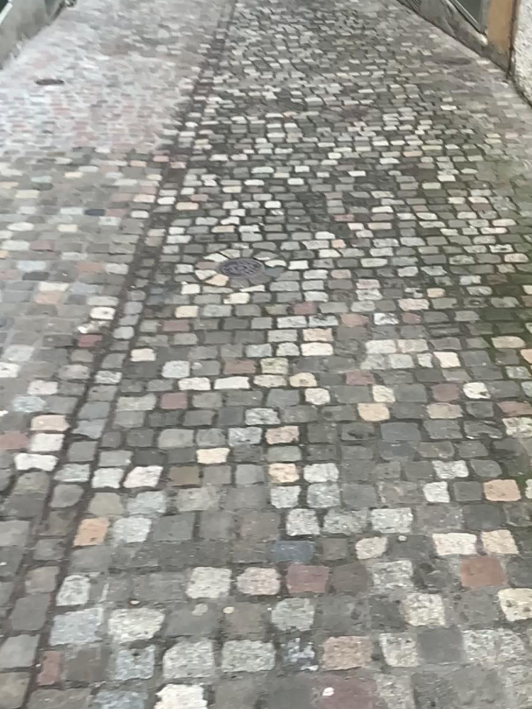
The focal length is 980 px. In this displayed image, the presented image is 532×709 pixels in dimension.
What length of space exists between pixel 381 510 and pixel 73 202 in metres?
2.43

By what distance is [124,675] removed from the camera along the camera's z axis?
80.4 inches

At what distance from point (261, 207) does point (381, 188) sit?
1.92 ft

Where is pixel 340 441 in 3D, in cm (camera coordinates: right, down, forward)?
(21, 24, 274)

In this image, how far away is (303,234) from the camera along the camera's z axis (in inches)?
160

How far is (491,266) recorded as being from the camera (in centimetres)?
373

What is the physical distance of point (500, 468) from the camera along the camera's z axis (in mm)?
2597

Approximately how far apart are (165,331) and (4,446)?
78 cm

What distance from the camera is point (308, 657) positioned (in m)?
2.07

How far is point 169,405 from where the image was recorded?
294cm

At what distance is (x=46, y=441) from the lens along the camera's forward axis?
109 inches

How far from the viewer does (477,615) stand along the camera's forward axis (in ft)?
7.03

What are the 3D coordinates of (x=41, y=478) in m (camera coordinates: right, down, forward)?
(-0.58, 0.32, 2.62)

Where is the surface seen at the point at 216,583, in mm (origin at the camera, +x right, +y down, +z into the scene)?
(-111, 512, 2258)

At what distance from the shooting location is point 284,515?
247 centimetres

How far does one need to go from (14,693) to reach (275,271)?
2.06m
